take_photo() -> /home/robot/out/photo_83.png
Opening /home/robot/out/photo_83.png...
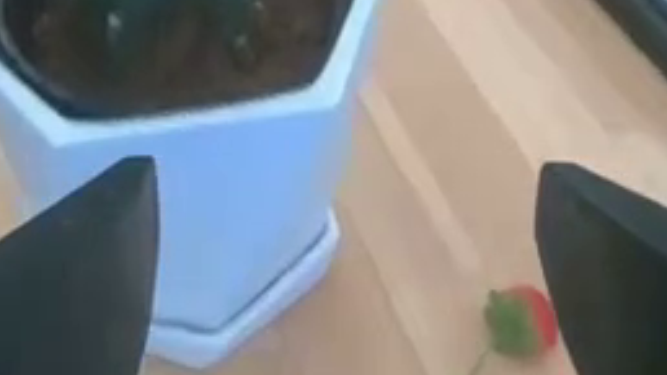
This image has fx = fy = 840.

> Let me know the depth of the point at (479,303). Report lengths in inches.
13.8 inches
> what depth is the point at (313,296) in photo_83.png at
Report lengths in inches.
13.6 inches
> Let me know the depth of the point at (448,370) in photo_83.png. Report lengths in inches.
13.1 inches
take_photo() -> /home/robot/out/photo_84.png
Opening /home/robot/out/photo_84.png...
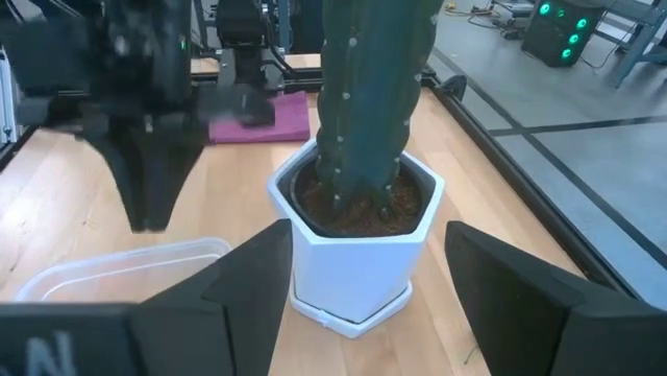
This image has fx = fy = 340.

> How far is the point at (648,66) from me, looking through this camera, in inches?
117.3 inches
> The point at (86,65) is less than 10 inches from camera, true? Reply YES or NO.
YES
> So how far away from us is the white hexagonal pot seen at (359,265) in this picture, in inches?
9.9 inches
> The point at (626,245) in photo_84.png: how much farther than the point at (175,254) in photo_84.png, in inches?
42.2 inches
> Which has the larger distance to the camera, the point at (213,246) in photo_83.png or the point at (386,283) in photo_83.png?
the point at (386,283) in photo_83.png
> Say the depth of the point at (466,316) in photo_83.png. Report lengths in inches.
13.6 inches
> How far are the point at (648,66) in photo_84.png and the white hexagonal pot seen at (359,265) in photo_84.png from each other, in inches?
160.0 inches
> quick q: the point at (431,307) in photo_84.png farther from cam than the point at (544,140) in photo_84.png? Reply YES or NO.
NO
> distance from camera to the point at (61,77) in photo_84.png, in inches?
7.7 inches
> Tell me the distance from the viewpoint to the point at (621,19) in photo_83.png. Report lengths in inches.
18.3 inches
